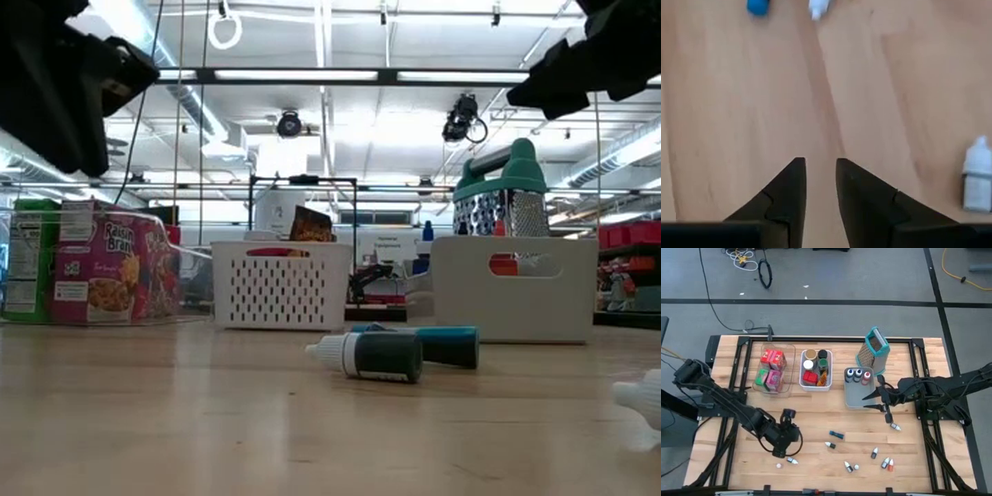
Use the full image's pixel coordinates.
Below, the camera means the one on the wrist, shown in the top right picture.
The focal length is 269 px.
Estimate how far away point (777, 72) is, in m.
0.215
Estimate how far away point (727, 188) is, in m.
0.206
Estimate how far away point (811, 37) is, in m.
0.216
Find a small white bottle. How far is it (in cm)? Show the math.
Pixel: (978, 177)
Edge pixels: (978, 211), (980, 136)
Span in pixels = √((980 − 978)² + (211 − 136)²) = 75 px
Physical span ≈ 4.9 cm
Depth = focal length × physical span / span in pixels = 269 × 4.9 / 75 = 17.6 cm
